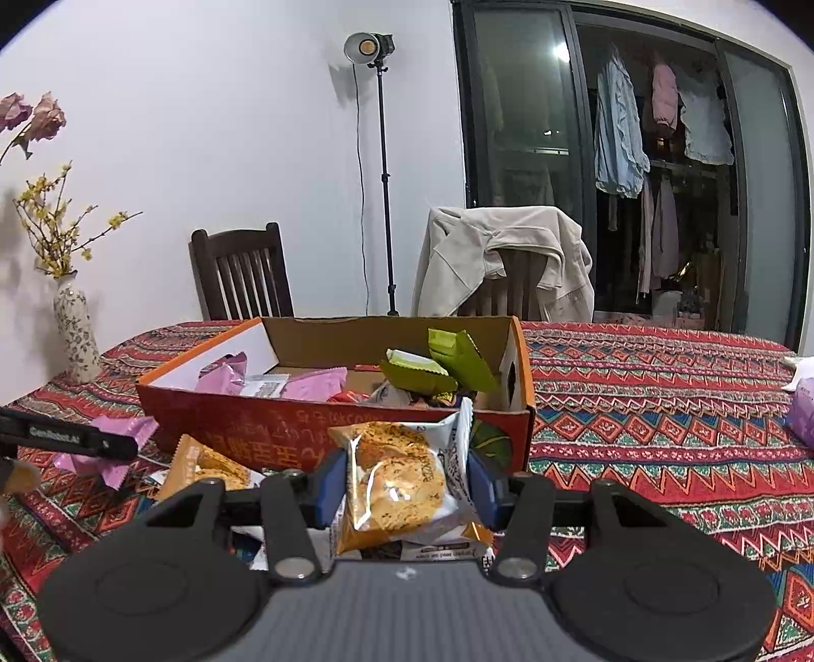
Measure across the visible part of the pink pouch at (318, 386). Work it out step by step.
Real size: about 6.5 cm
Edge pixels: (281, 392), (344, 382)
Size in pixels = sqrt((344 - 281)^2 + (392 - 382)^2) = 64 px
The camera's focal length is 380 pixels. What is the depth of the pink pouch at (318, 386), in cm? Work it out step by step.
Distance from the camera = focal length * real size / size in pixels = 380 * 6.5 / 64 = 38.6 cm
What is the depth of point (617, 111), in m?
1.766
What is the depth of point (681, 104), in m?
1.655
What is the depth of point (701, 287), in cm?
286.0
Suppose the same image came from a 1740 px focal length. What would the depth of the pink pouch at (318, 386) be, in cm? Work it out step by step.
Distance from the camera = focal length * real size / size in pixels = 1740 * 6.5 / 64 = 176.7 cm
